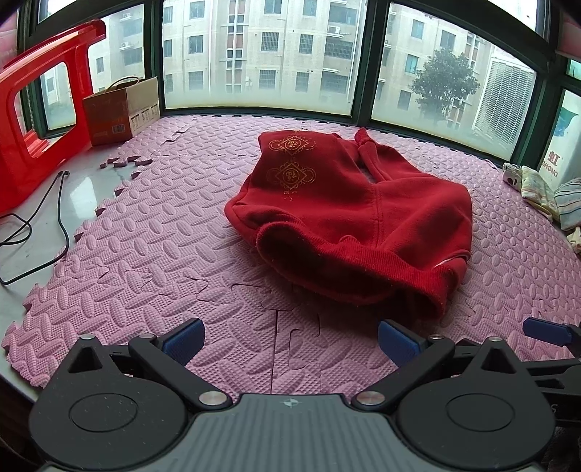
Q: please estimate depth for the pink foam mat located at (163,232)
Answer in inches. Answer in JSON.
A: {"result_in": 11}
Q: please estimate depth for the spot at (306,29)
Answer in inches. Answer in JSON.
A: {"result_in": 21}
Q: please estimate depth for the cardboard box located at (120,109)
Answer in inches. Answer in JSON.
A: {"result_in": 19}
